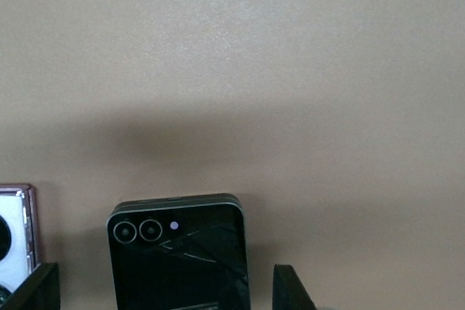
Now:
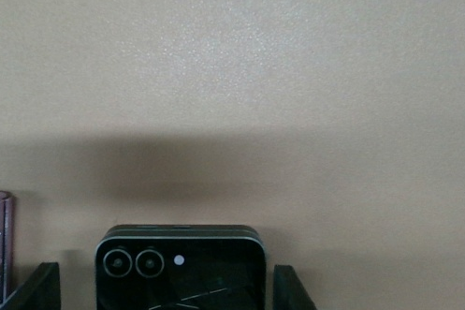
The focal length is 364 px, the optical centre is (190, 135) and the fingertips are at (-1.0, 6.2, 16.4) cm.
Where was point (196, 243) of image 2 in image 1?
[187, 211]
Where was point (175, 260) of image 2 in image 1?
[171, 226]
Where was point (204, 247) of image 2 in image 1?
[194, 213]
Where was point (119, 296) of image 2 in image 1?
[129, 259]
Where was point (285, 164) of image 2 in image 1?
[268, 133]
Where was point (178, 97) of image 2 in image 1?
[168, 84]
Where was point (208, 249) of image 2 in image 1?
[197, 215]
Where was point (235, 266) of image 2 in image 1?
[220, 226]
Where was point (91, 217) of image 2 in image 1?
[100, 197]
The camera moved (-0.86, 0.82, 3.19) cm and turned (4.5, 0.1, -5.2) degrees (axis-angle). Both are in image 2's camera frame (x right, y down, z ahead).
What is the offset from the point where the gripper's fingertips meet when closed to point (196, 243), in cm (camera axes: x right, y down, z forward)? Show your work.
Match in image 1: (187, 211)
Lens distortion: small
Corrected for the turn = (187, 211) rotated by (-4.5, -0.1, 5.2) degrees = (178, 241)
Shift in x = 178 - 196 = -18 px
Pixels from centre = 178 - 190 = -12 px
Depth = (focal length · move right - pixels from centre · move ahead) / shift = (364 · (-0.86) - (-12) · 3.19) / (-18) = (-313.04 - (-38.28)) / (-18) = -274.76 / (-18) = 15.3 cm
Right of the camera = (x - centre x) · depth / focal length = (196 - 190) · 15.3 / 364 = 0.3 cm
Down from the camera = (y - centre y) · depth / focal length = (243 - 135) · 15.3 / 364 = 4.5 cm
Offset = (right, down, depth) - fingertips = (0.3, 4.5, 15.3) - (-1.0, 6.2, 16.4) = (1.3, -1.7, -1.1) cm
Would closing now pinch that exact spot? maybe
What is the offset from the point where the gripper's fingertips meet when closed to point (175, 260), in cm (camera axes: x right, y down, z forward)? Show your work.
Match in image 1: (171, 226)
Lens distortion: small
Corrected for the turn = (171, 226) rotated by (-4.5, -0.1, 5.2) degrees = (160, 255)
Shift in x = 160 - 175 = -15 px
Pixels from centre = 160 - 190 = -30 px
Depth = (focal length · move right - pixels from centre · move ahead) / shift = (364 · (-0.86) - (-30) · 3.19) / (-15) = (-313.04 - (-95.7)) / (-15) = -217.34 / (-15) = 14.5 cm
Right of the camera = (x - centre x) · depth / focal length = (175 - 190) · 14.5 / 364 = -0.6 cm
Down from the camera = (y - centre y) · depth / focal length = (260 - 135) · 14.5 / 364 = 5.0 cm
Offset = (right, down, depth) - fingertips = (-0.6, 5.0, 14.5) - (-1.0, 6.2, 16.4) = (0.4, -1.2, -1.9) cm
Would closing now pinch that exact spot? maybe
